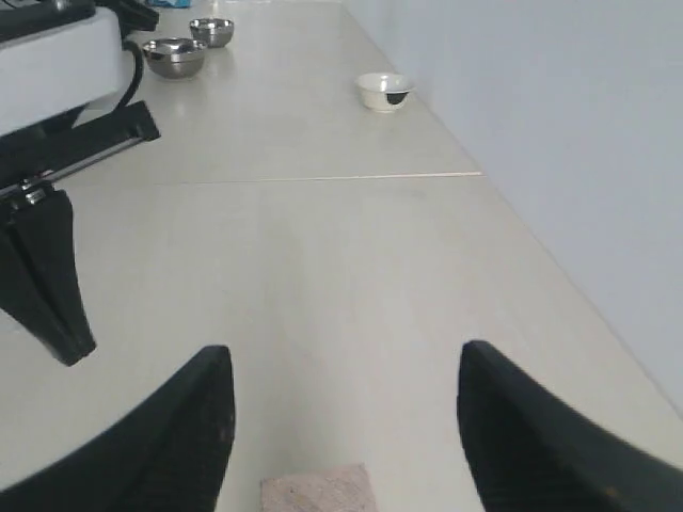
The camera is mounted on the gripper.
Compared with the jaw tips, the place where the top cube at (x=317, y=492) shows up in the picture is lower.
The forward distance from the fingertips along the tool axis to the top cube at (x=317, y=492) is 44 millimetres.
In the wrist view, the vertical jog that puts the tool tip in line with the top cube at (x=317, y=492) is 78 millimetres down.
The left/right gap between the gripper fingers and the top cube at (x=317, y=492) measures 9 millimetres to the left.
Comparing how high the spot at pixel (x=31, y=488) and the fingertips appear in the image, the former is lower.
